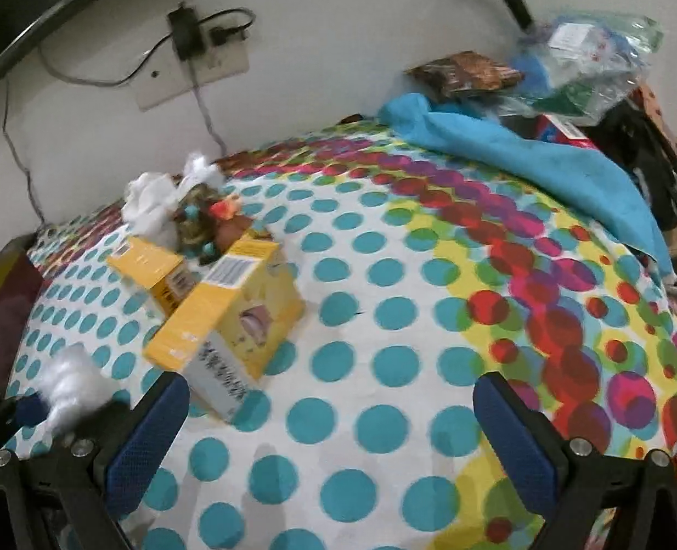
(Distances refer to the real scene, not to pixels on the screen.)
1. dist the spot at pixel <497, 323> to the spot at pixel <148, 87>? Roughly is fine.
Estimated: 50 centimetres.
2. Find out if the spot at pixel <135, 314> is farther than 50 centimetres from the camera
no
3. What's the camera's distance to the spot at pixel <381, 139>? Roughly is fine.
The depth is 38 centimetres.
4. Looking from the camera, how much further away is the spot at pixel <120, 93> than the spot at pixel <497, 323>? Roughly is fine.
20 centimetres farther.
